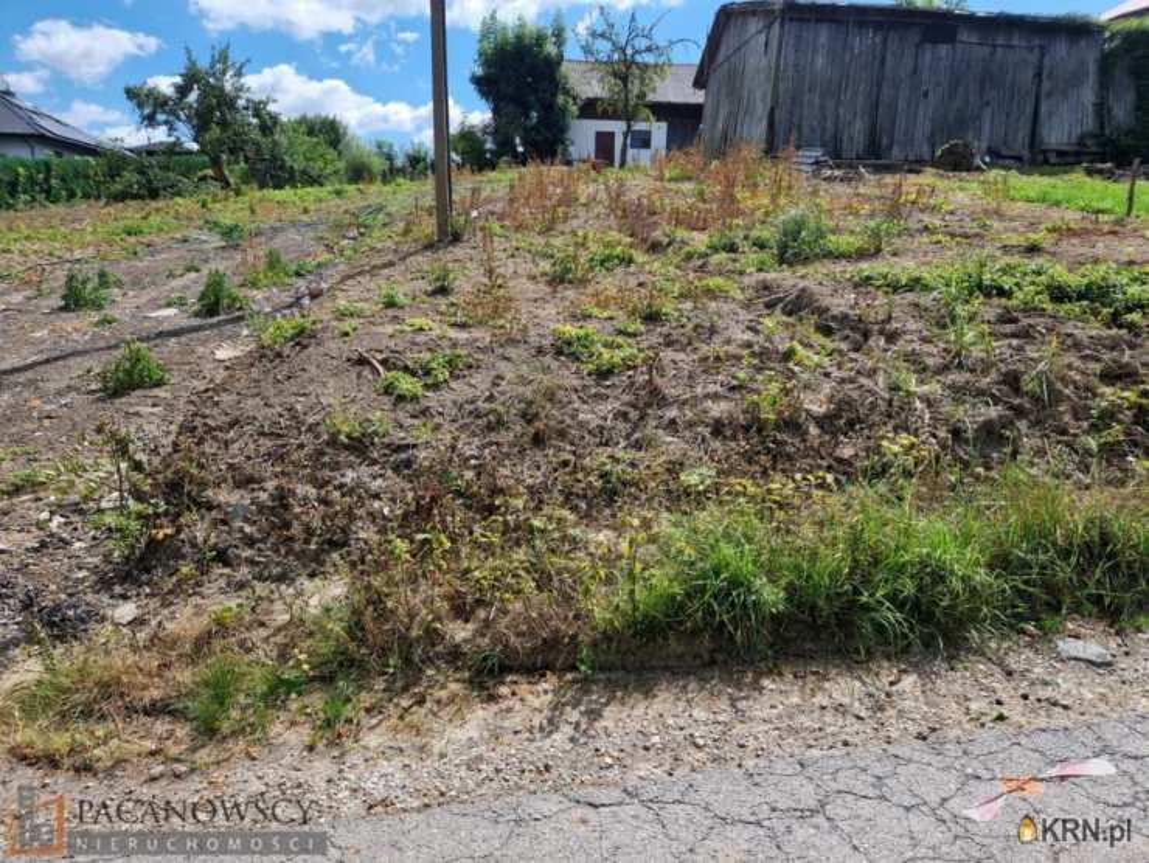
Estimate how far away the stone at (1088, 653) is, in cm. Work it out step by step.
Endpoints: (1055, 645), (1114, 657)
Real size ≈ 22.5 cm
Apparent size = sqrt((1114 - 1055)^2 + (657 - 645)^2) = 60 px
Focal length ≈ 750 px
Depth = focal length * real size / apparent size = 750 * 22.5 / 60 = 281.2 cm
